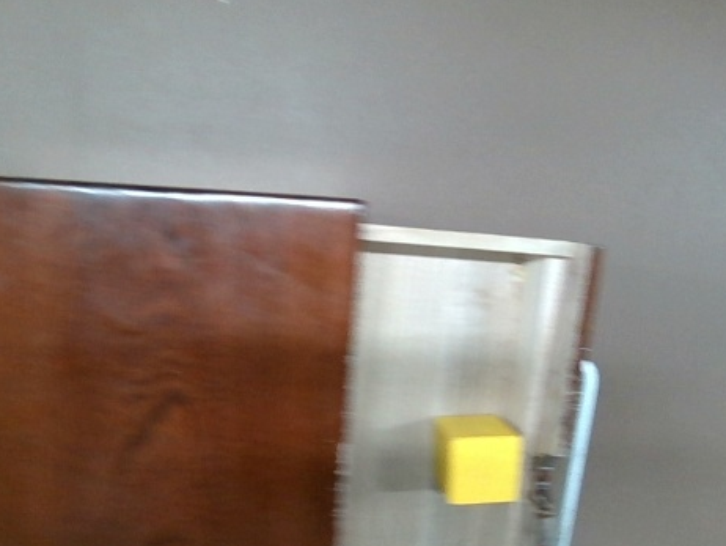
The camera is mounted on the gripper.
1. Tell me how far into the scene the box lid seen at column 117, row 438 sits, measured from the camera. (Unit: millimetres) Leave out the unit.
351
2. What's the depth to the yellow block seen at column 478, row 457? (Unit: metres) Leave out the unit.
0.421
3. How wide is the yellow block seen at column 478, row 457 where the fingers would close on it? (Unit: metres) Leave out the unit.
0.061
